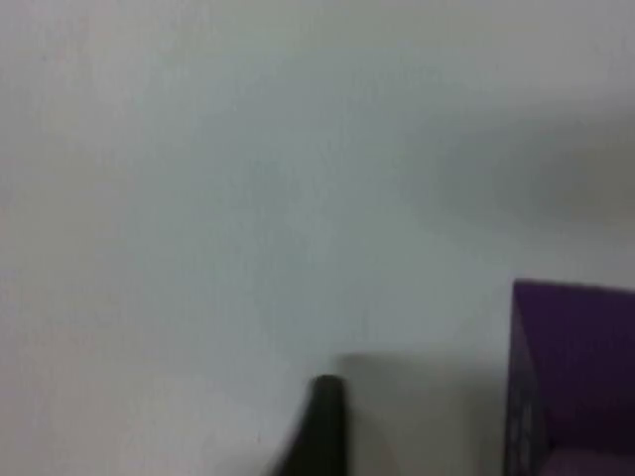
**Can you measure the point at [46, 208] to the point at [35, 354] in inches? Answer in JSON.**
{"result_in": 1.3}

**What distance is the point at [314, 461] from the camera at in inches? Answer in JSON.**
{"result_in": 3.2}

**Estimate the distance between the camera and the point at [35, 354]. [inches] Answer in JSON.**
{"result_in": 5.3}

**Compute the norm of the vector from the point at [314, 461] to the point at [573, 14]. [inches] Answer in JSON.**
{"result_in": 4.5}

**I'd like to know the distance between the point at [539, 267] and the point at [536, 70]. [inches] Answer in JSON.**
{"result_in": 1.7}

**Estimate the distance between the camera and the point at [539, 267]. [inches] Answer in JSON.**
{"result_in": 5.2}

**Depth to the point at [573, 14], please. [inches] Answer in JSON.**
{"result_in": 5.4}

